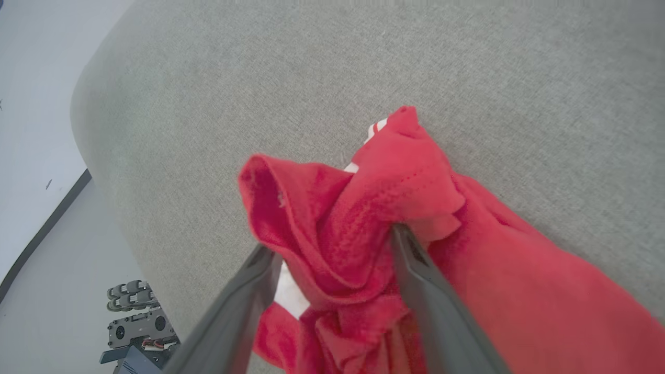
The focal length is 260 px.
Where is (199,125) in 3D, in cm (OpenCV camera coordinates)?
(-12.0, -5.5, 23.1)

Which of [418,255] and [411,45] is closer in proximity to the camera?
[418,255]

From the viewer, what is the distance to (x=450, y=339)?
0.061 meters

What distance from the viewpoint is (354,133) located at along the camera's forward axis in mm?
173

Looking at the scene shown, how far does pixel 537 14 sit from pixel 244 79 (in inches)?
8.68

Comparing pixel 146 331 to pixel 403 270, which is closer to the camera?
pixel 403 270

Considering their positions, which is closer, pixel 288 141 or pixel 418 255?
pixel 418 255

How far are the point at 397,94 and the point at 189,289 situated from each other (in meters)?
0.218

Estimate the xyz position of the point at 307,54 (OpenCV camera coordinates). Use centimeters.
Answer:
(-2.0, -10.6, 20.4)

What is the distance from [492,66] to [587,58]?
0.174 feet

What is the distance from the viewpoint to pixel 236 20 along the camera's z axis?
25.0cm

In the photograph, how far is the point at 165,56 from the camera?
11.00 inches

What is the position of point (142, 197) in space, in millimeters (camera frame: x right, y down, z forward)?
(-186, 10, 249)

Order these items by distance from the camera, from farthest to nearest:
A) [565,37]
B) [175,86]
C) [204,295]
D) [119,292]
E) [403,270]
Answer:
[119,292], [175,86], [204,295], [565,37], [403,270]

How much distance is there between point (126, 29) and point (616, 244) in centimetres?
51.6

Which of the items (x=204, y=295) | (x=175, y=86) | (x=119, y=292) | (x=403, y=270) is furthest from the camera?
(x=119, y=292)

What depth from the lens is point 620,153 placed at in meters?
0.127

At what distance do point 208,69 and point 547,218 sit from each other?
0.287 metres

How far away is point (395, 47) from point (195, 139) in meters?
0.183

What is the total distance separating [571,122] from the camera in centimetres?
13.7

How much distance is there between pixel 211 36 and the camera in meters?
0.258

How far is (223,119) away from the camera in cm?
22.1

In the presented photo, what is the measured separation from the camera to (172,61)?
272mm
